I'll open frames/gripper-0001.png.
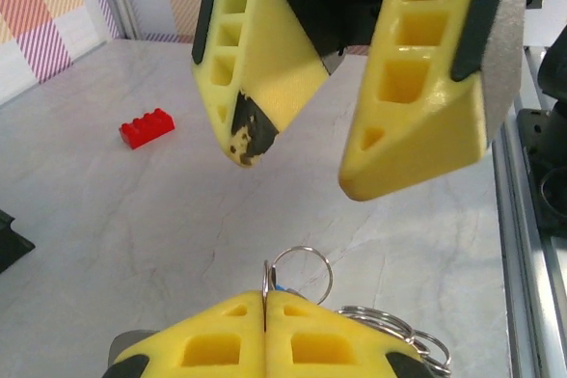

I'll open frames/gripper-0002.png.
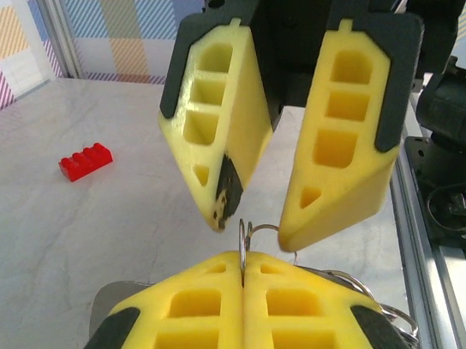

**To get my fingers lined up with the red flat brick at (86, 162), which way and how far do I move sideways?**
left 21.5 cm

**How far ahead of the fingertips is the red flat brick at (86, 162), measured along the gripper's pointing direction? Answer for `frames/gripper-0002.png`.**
34.0 cm

